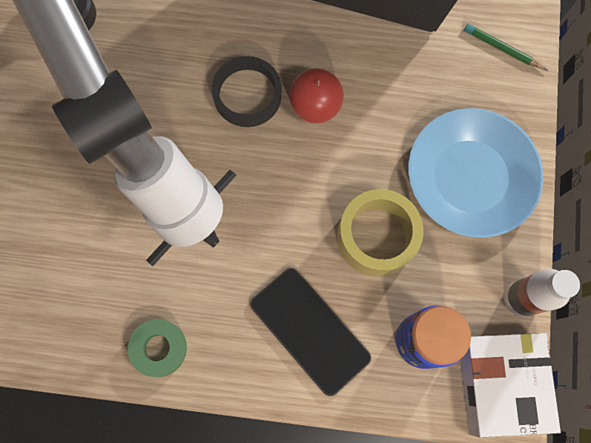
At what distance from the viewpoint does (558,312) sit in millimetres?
1337

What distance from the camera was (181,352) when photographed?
31.33 inches

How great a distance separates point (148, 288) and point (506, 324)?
1.489 ft

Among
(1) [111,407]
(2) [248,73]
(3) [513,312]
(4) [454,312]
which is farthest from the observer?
(1) [111,407]

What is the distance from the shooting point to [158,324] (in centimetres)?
80.3

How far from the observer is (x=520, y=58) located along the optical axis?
2.996ft

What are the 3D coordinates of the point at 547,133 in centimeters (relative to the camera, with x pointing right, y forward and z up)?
(34.3, 89.6, 11.9)

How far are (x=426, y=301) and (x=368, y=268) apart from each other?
96 millimetres

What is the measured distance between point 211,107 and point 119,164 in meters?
0.32

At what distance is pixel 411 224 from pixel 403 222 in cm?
3.1

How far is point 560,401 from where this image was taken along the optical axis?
4.187ft

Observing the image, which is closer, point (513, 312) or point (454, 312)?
point (454, 312)

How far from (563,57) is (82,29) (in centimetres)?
123.4

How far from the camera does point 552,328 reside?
1360 mm

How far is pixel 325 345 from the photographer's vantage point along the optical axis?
2.667 feet

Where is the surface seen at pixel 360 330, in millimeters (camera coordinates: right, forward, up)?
(82, 827, -137)

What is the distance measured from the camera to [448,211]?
0.86 m

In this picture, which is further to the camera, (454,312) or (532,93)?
(532,93)

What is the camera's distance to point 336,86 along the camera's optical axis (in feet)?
2.76

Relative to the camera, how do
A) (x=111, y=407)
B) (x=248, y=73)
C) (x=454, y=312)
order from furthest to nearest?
(x=111, y=407) → (x=248, y=73) → (x=454, y=312)

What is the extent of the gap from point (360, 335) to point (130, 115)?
418mm

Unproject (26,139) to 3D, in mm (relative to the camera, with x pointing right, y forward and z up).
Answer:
(-357, 875, 109)
